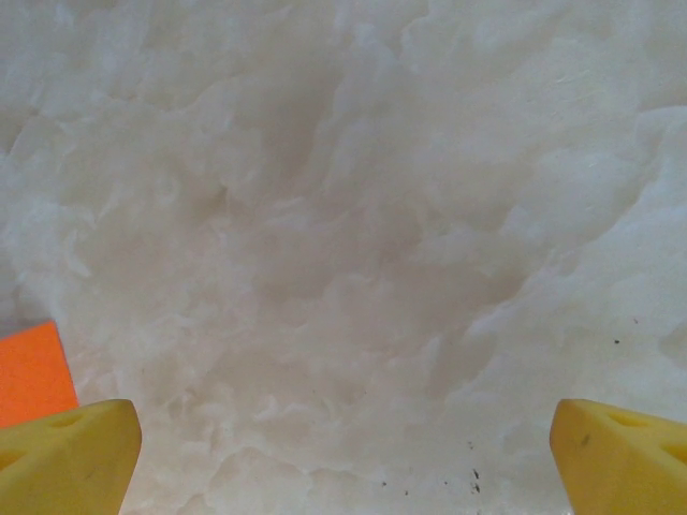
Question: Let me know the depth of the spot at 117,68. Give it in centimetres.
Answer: The depth is 20.1 cm.

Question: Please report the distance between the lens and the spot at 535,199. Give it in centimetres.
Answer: I'd estimate 13.5 cm.

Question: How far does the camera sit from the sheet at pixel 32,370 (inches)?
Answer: Its depth is about 7.8 in.

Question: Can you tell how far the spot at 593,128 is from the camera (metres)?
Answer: 0.130 m from the camera.

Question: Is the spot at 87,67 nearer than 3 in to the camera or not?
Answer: No.

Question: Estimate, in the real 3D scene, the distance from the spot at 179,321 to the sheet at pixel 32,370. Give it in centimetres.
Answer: Roughly 8.1 cm.

